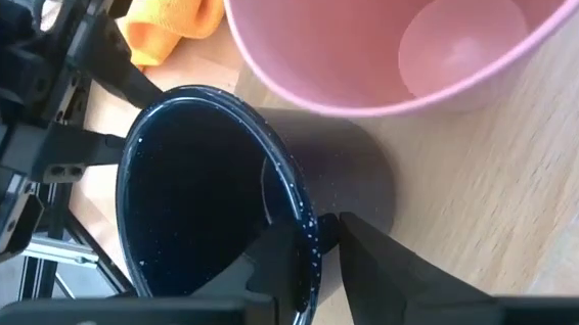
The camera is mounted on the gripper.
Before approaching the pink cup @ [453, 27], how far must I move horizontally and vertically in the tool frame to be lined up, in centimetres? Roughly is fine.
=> right by 7 cm / up by 6 cm
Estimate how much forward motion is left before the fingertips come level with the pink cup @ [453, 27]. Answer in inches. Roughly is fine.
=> approximately 3 in
